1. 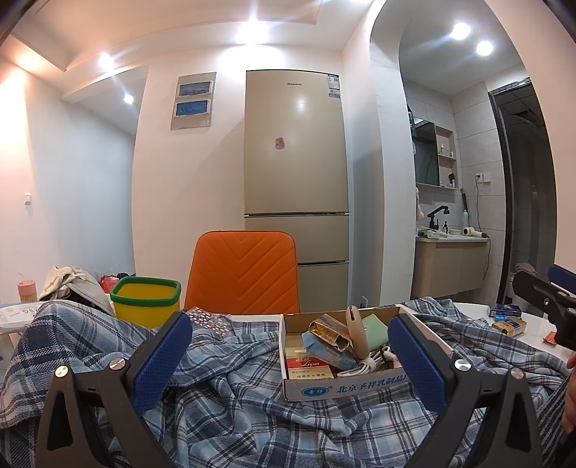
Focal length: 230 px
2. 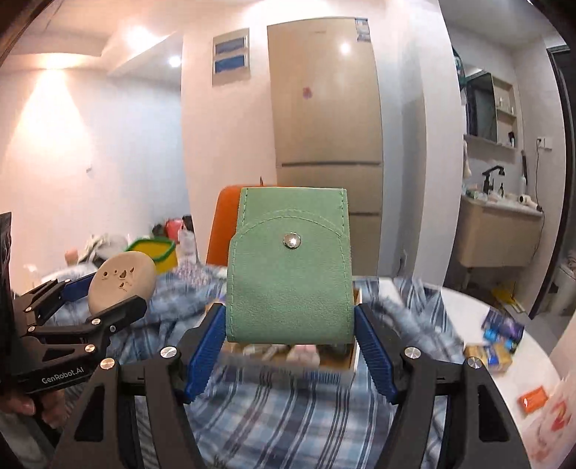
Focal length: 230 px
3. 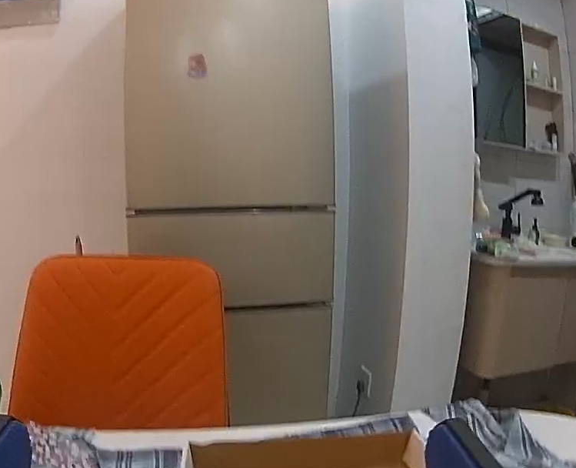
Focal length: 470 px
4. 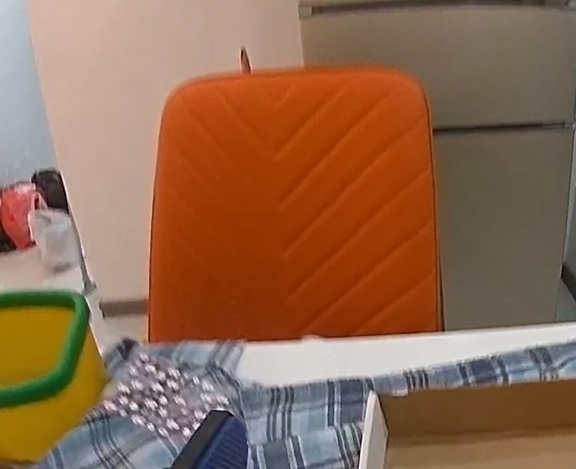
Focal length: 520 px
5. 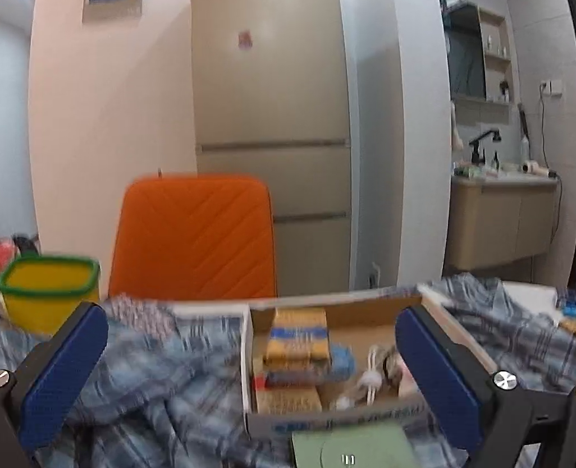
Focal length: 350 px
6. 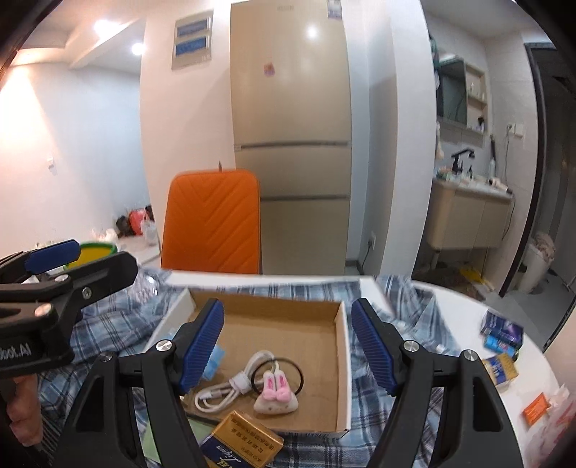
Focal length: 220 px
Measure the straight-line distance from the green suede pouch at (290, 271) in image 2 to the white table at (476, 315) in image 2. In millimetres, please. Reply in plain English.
I get 448 mm.

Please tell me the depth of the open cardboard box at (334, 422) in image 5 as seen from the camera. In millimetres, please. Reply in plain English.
About 253 mm from the camera.

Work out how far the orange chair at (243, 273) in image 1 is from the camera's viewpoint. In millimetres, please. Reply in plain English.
It's 710 mm away.

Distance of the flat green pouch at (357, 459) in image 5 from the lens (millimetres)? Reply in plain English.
The flat green pouch at (357, 459) in image 5 sits about 217 mm away.

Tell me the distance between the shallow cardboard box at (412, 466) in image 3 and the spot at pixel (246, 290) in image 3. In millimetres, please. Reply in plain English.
They're about 763 mm apart.

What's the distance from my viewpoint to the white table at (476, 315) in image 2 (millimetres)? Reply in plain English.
The depth is 319 mm.

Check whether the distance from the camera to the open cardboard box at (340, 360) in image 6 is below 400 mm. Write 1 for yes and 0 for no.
1

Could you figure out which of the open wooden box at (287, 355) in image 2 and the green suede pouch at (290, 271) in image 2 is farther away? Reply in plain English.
That's the open wooden box.

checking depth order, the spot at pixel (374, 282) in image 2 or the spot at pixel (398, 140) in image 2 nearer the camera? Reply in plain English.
The spot at pixel (374, 282) in image 2 is nearer.

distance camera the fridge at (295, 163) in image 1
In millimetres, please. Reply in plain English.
1104 mm.

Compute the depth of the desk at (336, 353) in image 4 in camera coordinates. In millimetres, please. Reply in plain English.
It's 403 mm away.

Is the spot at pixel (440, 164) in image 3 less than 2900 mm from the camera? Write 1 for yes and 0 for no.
1

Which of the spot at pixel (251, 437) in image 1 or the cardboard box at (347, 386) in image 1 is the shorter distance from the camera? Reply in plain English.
Looks like the spot at pixel (251, 437) in image 1.

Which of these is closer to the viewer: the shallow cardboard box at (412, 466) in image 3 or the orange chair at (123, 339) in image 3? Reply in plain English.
Closer: the shallow cardboard box

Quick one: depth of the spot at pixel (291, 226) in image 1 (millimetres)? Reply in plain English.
It's 1120 mm away.

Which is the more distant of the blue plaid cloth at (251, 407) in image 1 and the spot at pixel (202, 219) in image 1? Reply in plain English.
It's the spot at pixel (202, 219) in image 1.

